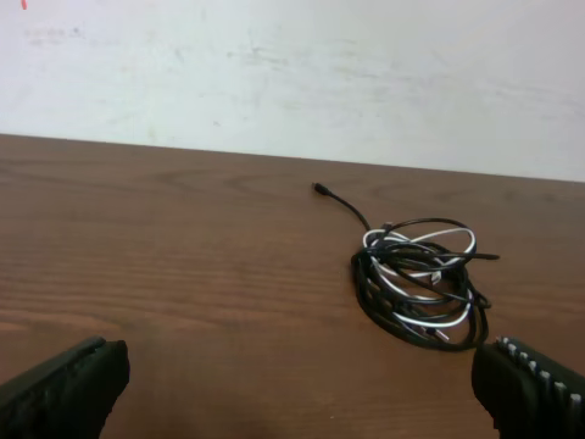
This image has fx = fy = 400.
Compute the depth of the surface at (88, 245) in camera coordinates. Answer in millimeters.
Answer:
370 millimeters
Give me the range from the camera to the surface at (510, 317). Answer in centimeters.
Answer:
37.4 centimeters
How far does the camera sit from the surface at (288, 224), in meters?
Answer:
0.453 meters
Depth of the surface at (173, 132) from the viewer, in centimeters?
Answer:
56.7 centimeters
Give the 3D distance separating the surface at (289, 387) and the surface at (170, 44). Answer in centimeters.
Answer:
44.3 centimeters
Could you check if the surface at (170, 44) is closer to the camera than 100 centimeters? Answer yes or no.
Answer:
yes
